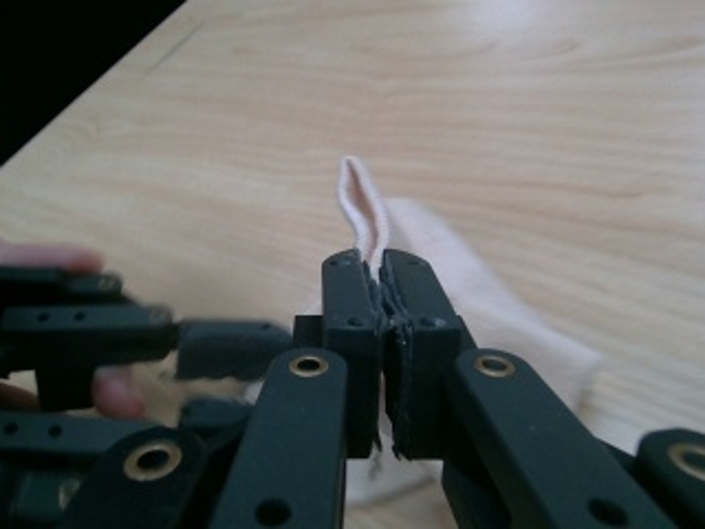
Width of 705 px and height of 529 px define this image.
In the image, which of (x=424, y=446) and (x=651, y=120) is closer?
(x=424, y=446)

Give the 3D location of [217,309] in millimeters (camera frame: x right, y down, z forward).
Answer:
(-61, 20, 214)

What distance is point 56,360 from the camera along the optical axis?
5.37 inches

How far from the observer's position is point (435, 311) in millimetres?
82

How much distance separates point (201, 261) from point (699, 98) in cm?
22.7

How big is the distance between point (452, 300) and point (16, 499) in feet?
0.44

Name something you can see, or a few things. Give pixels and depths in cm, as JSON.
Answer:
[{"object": "sock", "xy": [485, 298], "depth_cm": 16.8}]

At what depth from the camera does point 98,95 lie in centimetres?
42.7

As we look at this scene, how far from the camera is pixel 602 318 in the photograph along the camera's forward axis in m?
0.15

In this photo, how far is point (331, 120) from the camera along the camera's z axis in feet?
0.90

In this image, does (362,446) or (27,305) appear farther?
(27,305)

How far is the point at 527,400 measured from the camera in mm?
65

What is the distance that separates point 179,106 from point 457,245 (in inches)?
10.35

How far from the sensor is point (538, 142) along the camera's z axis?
0.21 m

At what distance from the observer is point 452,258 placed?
181 mm

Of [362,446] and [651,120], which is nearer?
[362,446]

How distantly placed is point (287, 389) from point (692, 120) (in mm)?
200

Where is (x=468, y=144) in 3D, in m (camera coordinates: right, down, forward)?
(0.053, -0.056, 0.223)
